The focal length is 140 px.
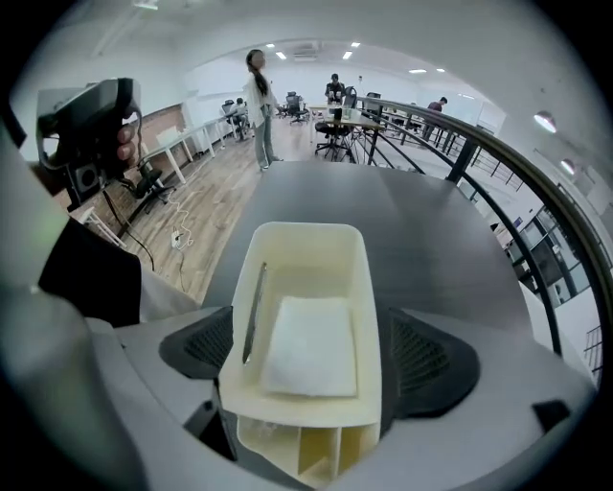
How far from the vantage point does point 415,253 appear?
264 mm

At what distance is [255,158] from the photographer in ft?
8.360

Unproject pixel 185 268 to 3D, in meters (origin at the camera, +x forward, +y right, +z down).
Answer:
(1.171, -1.187, 0.266)

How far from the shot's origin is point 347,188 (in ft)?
1.314

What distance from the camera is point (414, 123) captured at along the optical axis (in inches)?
104.70

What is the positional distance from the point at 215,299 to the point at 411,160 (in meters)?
1.426

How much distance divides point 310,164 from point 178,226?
1962mm

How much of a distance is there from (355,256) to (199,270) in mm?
1465

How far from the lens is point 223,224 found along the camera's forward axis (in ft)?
4.869

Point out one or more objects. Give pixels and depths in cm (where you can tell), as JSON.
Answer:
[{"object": "thin strip", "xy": [254, 312]}, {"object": "cream container", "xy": [305, 239], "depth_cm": 18.3}, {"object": "white packet", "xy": [308, 337], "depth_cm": 18.5}]

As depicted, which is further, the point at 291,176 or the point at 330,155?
the point at 330,155

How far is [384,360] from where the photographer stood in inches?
6.21

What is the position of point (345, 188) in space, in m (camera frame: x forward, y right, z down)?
(0.399, 0.112, -0.154)

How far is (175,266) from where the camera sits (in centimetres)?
118.7

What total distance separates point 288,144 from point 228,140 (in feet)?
8.139

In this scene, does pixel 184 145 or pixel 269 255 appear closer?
pixel 269 255

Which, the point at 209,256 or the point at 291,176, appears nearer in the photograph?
the point at 291,176

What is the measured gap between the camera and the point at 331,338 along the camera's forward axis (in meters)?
0.183
